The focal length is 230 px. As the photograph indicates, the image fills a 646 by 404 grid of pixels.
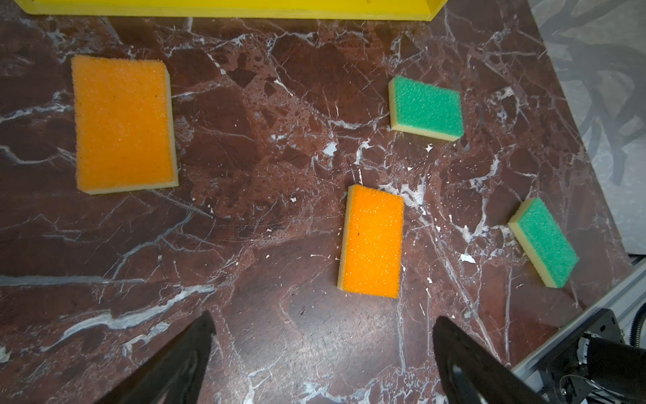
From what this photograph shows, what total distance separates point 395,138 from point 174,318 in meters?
0.322

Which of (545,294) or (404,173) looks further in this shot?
(545,294)

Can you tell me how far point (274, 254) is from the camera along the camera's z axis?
0.797 ft

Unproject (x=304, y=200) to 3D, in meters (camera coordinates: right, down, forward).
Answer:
(-0.019, -0.001, 0.264)

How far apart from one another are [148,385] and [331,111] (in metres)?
0.289

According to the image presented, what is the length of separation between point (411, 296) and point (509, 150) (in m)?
0.308

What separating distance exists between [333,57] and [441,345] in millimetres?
328

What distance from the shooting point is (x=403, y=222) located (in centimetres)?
30.1

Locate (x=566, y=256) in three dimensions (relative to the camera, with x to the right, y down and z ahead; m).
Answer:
(0.389, 0.082, 0.358)

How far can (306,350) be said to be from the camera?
0.236 m

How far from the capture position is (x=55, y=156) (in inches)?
7.94

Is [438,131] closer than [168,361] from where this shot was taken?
No

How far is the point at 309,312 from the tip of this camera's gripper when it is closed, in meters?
0.161

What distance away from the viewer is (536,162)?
41.0 centimetres

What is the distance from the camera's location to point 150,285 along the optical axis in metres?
0.205

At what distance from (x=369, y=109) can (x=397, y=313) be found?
9.93 inches

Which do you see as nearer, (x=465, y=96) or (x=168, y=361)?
(x=168, y=361)

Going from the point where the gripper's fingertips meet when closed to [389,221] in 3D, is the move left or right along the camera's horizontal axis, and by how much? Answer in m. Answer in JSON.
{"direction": "right", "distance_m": 0.082}

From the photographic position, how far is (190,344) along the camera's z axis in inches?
3.17

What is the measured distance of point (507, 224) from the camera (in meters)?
0.359

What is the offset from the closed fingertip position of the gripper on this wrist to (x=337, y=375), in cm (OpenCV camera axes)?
(1.7, 12.4, 14.6)

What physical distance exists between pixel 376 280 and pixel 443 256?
0.123m

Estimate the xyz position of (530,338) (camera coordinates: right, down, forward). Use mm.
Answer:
(308, 190, 332)

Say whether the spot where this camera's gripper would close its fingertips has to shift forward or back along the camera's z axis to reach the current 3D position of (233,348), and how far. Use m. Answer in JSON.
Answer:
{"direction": "forward", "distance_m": 0.121}

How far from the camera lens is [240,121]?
25.7 cm

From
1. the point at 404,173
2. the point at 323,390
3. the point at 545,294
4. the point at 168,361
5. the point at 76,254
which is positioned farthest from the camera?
the point at 545,294

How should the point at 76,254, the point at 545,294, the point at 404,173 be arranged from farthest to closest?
the point at 545,294 > the point at 404,173 > the point at 76,254
